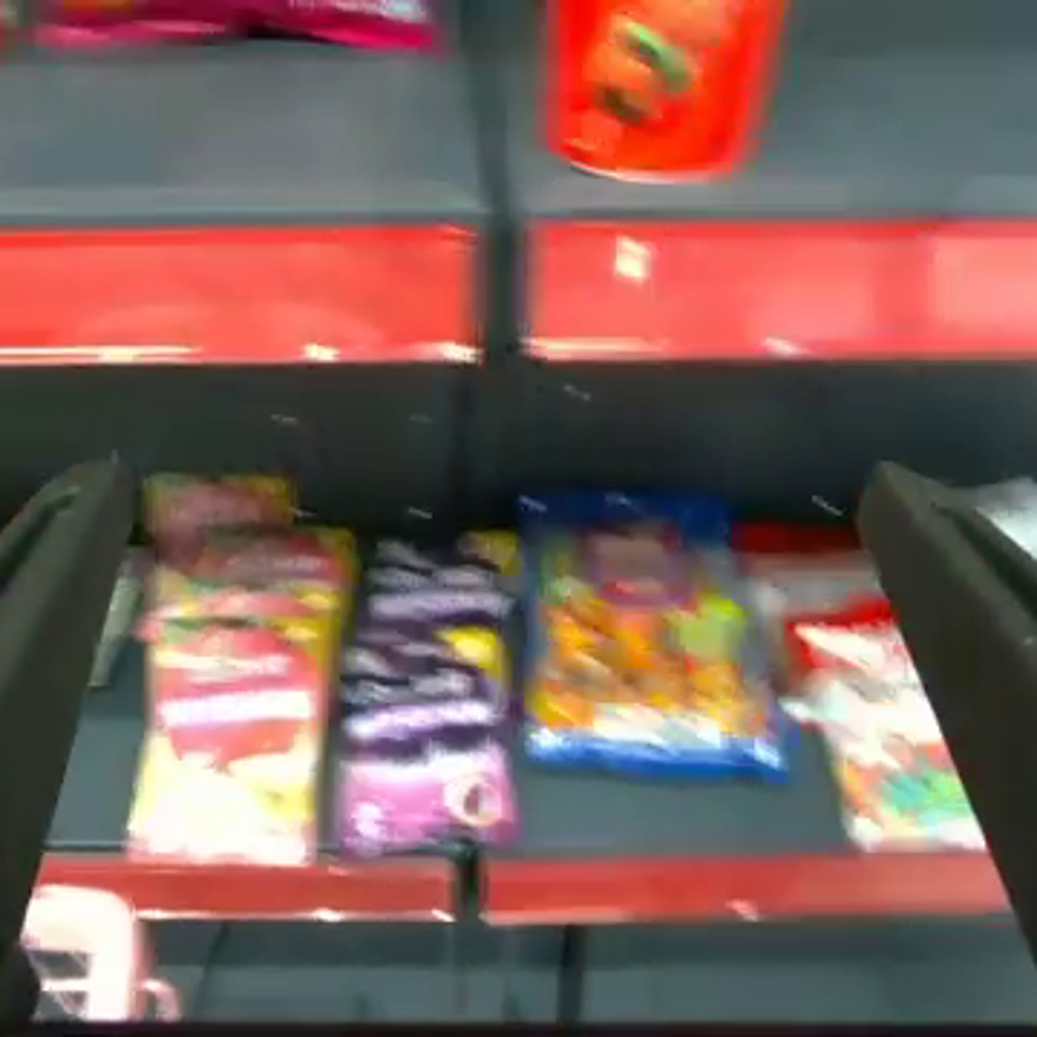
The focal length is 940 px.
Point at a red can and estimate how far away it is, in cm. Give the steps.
Position in the image: (666, 82)
Edges: (557, 89), (764, 89)
Apparent size = 764 - 557 = 207 px
True size ~ 6.3 cm
Distance from the camera = focal length * true size / apparent size = 940 * 6.3 / 207 = 28.6 cm
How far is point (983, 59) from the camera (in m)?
0.366
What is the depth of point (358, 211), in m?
0.273
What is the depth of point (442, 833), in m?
0.559
